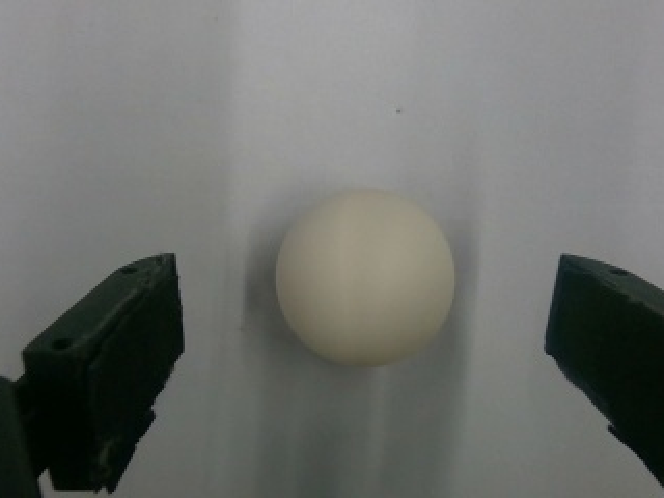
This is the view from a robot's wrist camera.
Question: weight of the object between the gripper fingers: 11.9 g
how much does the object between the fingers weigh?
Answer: 11.9 g

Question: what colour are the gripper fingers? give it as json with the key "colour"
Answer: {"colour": "black"}

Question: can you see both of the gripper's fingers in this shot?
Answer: yes, both are visible

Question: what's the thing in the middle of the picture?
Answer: a smooth ball

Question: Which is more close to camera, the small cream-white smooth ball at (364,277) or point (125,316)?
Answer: point (125,316)

